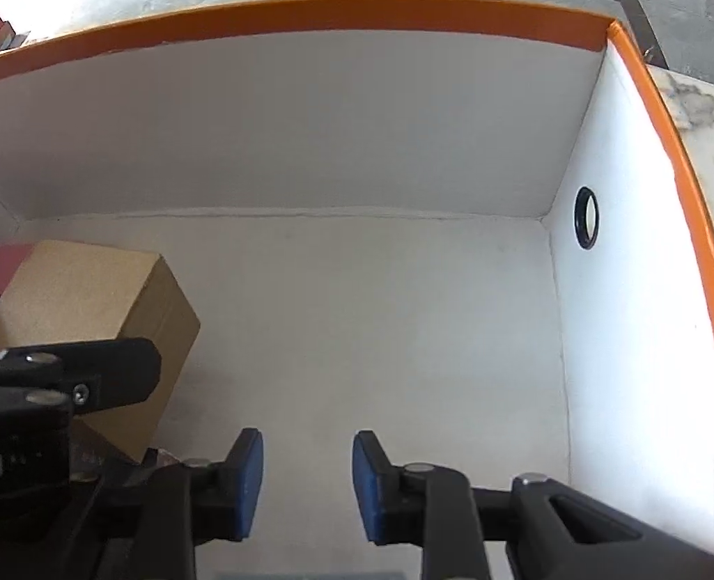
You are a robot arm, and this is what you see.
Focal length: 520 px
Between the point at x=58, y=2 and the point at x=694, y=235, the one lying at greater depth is the point at x=58, y=2.
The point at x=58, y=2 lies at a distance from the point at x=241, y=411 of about 164 cm.
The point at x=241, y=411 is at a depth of 21 cm.
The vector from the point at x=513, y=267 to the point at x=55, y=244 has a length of 19 cm.
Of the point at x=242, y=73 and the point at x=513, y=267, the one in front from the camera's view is the point at x=242, y=73.
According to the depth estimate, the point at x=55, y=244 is 16 cm from the camera.
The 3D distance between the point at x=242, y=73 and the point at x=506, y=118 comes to 10 cm.
